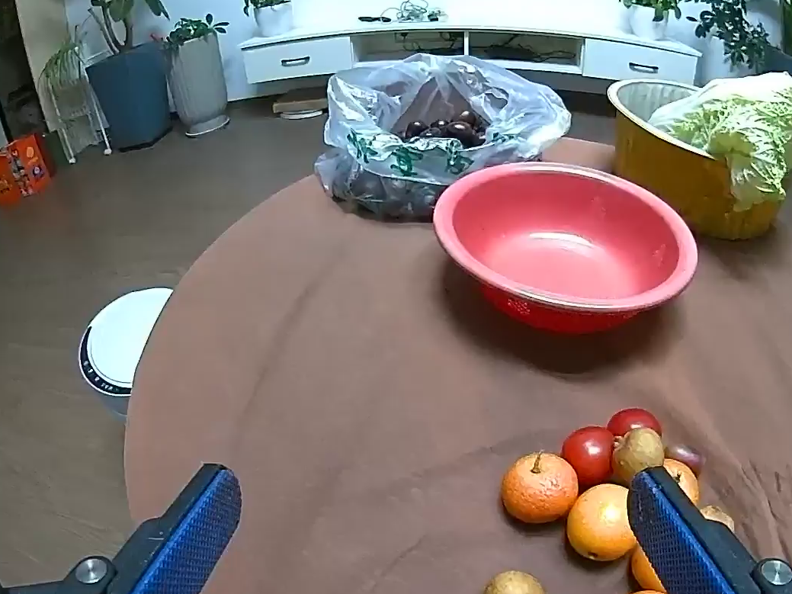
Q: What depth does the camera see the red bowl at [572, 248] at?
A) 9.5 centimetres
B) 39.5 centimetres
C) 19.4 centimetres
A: B
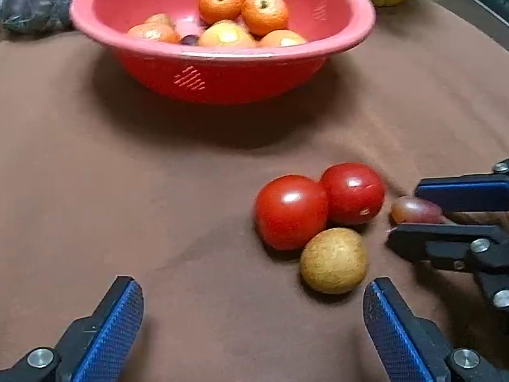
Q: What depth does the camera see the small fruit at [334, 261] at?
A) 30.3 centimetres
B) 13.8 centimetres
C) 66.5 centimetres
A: B
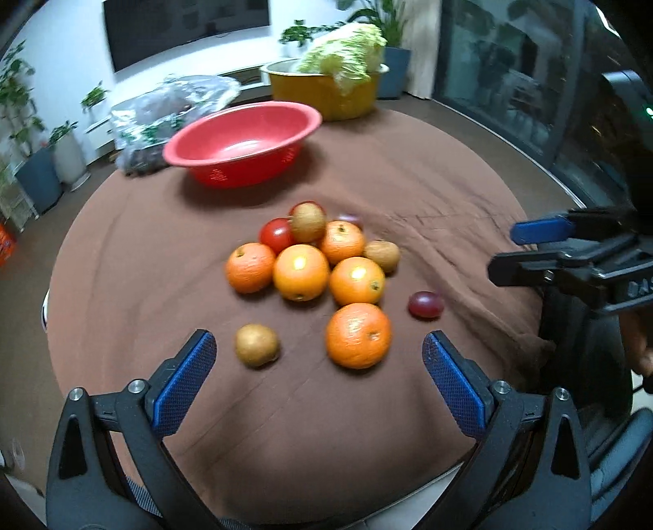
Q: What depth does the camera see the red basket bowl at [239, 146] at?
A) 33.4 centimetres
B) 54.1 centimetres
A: A
